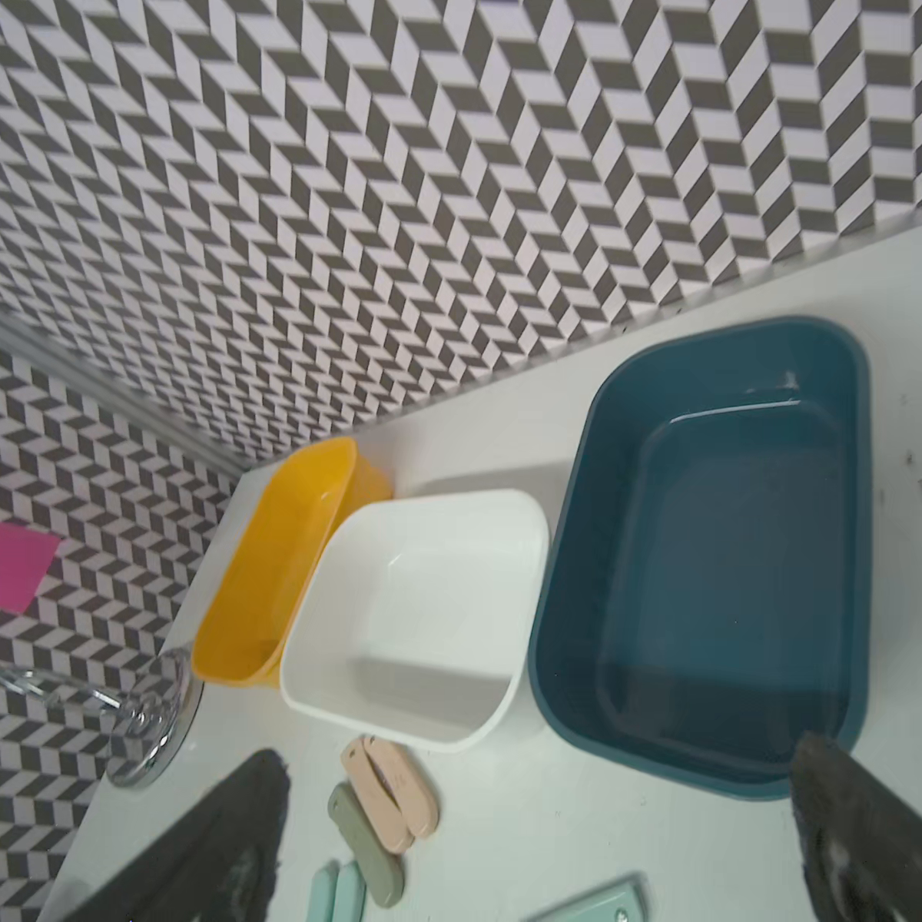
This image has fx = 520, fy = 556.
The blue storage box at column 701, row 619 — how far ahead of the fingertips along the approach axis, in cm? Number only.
17
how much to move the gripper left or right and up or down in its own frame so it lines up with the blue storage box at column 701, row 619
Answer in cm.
right by 12 and down by 12
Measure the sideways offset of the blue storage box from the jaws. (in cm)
right by 12
